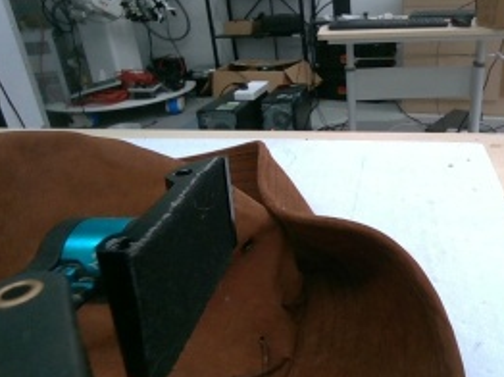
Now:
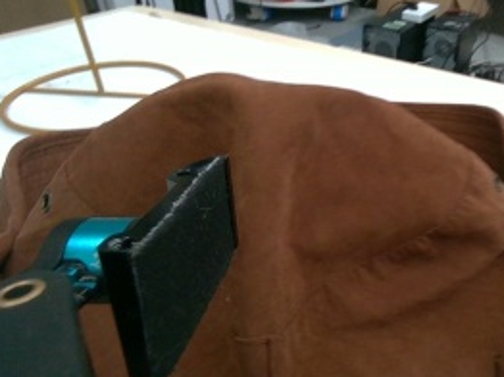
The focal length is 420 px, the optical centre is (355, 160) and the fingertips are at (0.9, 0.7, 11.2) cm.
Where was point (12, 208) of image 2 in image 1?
out of view
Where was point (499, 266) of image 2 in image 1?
[245, 257]
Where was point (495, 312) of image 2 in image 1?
[252, 299]
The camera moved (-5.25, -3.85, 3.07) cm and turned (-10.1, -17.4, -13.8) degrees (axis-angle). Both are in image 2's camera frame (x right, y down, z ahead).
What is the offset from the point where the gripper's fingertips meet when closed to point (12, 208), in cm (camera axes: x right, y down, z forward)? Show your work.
Same point in image 1: out of view, so can't triangulate
Depth by eye ≈ 16.5 cm
Right of the camera ≈ -13.7 cm
Down from the camera ≈ 1.9 cm
From the fingertips = (right, down, depth) - fingertips = (-13.7, 1.9, 16.5) - (0.9, 0.7, 11.2) = (-14.6, 1.2, 5.3) cm
Would the fingertips close on that exact spot? no
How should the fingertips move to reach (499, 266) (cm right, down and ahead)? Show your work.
Same point in image 1: (245, 257)
Lens distortion: small
Corrected for the turn = (245, 257) rotated by (10.1, 17.4, 13.8) degrees = (365, 167)
Disparity in x = 365 - 499 = -134 px
Pixels from centre = 365 - 355 = 10 px
Depth = (focal length * move right - pixels from centre * move ahead) / disparity = (420 * (-5.25) - 10 * 3.07) / (-134) = (-2205 - 30.7) / (-134) = -2235.7 / (-134) = 16.7 cm
Right of the camera = (x - centre x) * depth / focal length = (499 - 355) * 16.7 / 420 = 5.7 cm
Down from the camera = (y - centre y) * depth / focal length = (266 - 160) * 16.7 / 420 = 4.2 cm
From the fingertips = (right, down, depth) - fingertips = (5.7, 4.2, 16.7) - (0.9, 0.7, 11.2) = (4.8, 3.5, 5.5) cm
Would the fingertips close on that exact spot? no
